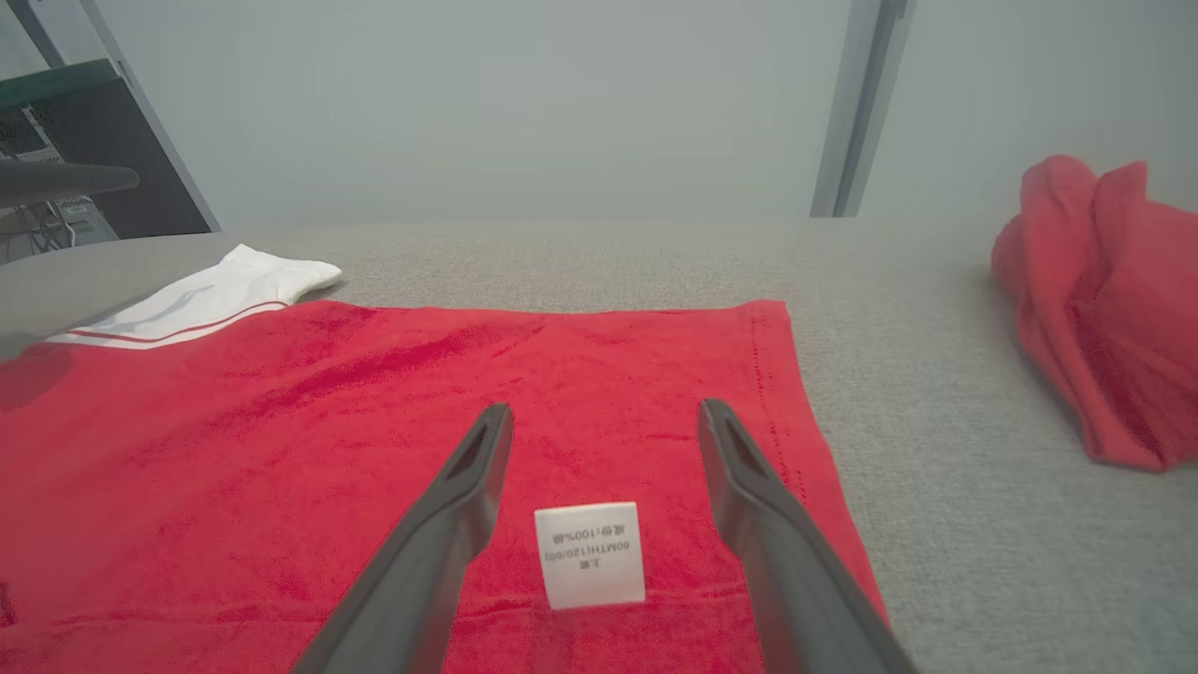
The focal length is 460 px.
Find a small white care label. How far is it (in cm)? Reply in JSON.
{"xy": [591, 555], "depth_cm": 11.6}
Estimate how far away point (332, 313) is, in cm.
22.8
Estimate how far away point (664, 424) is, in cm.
18.0
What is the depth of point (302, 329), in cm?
22.2
